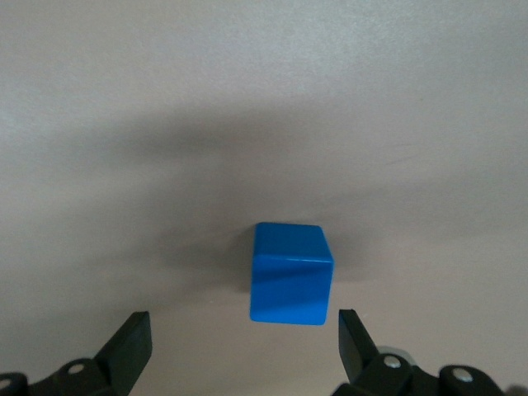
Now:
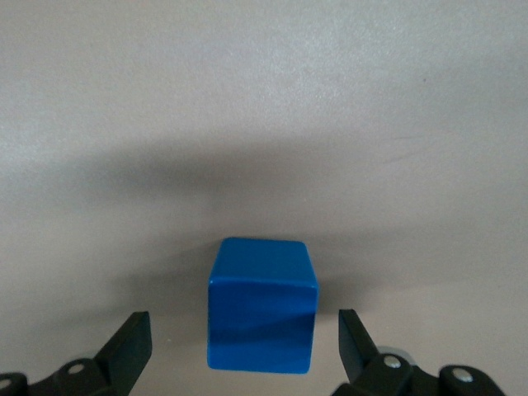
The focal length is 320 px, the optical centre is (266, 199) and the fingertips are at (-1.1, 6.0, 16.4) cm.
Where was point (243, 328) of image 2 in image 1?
[277, 292]
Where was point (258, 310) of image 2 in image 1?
[288, 279]
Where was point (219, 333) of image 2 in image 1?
[259, 295]
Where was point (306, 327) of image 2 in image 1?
[324, 293]
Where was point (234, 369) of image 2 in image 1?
[270, 320]
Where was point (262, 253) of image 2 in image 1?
[289, 235]
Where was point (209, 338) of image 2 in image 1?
[250, 298]
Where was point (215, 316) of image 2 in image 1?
[257, 283]
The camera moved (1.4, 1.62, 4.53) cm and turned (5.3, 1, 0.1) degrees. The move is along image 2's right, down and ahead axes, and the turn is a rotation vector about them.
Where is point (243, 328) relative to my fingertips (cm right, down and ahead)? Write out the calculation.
Match in image 1: (277, 292)
Lens distortion: small
Without the rotation = (277, 292) rotated by (-5.3, -1, -0.1) degrees = (272, 325)
Parallax in x = 272 - 243 = 29 px
Pixels from centre = 272 - 266 = 6 px
Depth = (focal length · move right - pixels from centre · move ahead) / parallax = (320 · 1.4 - 6 · 4.53) / 29 = (448 - 27.18) / 29 = 420.82 / 29 = 14.5 cm
Right of the camera = (x - centre x) · depth / focal length = (243 - 266) · 14.5 / 320 = -1.0 cm
Down from the camera = (y - centre y) · depth / focal length = (328 - 199) · 14.5 / 320 = 5.8 cm
From the fingertips = (right, down, depth) - fingertips = (-1.0, 5.8, 14.5) - (-1.1, 6.0, 16.4) = (0.1, -0.2, -1.9) cm
Would closing now pinch that exact spot? yes
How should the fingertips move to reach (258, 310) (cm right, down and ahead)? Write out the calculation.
Match in image 1: (288, 279)
Lens distortion: small
Without the rotation = (288, 279) rotated by (-5.3, -1, -0.1) degrees = (283, 311)
Parallax in x = 283 - 258 = 25 px
Pixels from centre = 283 - 266 = 17 px
Depth = (focal length · move right - pixels from centre · move ahead) / parallax = (320 · 1.4 - 17 · 4.53) / 25 = (448 - 77.01) / 25 = 370.99 / 25 = 14.8 cm
Right of the camera = (x - centre x) · depth / focal length = (258 - 266) · 14.8 / 320 = -0.4 cm
Down from the camera = (y - centre y) · depth / focal length = (310 - 199) · 14.8 / 320 = 5.1 cm
From the fingertips = (right, down, depth) - fingertips = (-0.4, 5.1, 14.8) - (-1.1, 6.0, 16.4) = (0.7, -0.9, -1.6) cm
Would closing now pinch that exact spot? yes
